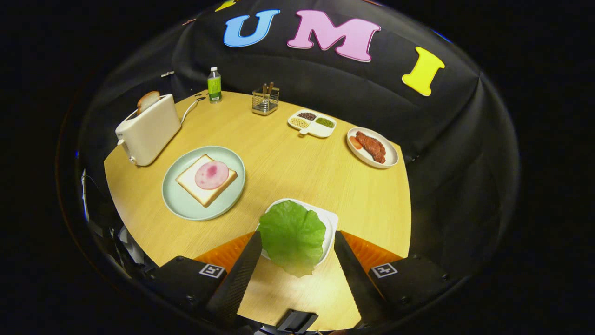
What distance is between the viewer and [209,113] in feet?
1.66

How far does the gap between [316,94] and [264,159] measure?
42.9 cm

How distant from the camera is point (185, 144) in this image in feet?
1.24

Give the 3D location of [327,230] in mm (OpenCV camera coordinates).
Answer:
(49, 126, 276)

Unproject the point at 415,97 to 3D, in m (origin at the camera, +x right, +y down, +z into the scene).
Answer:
(0.470, -0.363, 0.416)

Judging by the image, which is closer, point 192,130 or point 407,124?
point 192,130

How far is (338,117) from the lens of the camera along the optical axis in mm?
635

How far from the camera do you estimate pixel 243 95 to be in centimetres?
64.7

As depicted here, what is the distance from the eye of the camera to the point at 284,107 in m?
0.60

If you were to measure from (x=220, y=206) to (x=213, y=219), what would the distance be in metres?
0.04

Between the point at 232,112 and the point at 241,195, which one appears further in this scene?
the point at 232,112

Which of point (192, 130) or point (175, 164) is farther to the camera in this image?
point (192, 130)

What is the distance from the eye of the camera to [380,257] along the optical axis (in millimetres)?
82

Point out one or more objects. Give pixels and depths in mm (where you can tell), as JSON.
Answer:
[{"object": "white tray", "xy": [331, 220], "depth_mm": 293}, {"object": "leafy greens", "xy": [292, 235]}, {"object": "bread", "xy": [191, 184], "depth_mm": 271}]

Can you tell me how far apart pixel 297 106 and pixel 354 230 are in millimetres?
590

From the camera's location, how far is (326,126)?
49.6cm

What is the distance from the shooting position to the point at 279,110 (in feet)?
1.87

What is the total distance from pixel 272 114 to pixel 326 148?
0.28 metres
